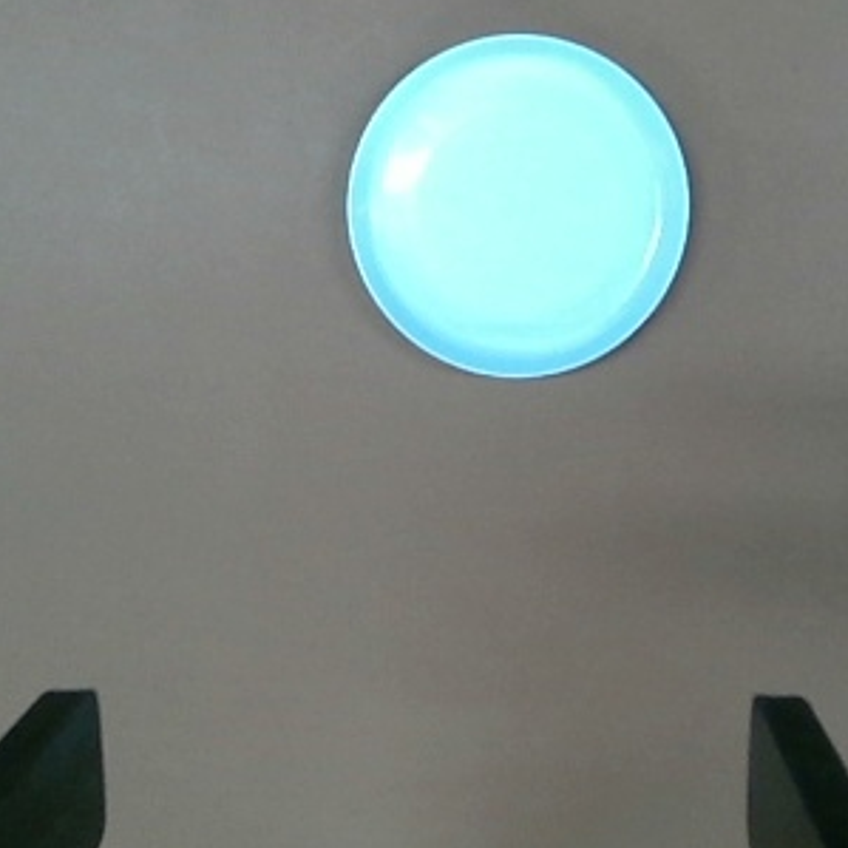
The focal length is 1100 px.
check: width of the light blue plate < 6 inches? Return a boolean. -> false
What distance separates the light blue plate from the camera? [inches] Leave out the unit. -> 23.9
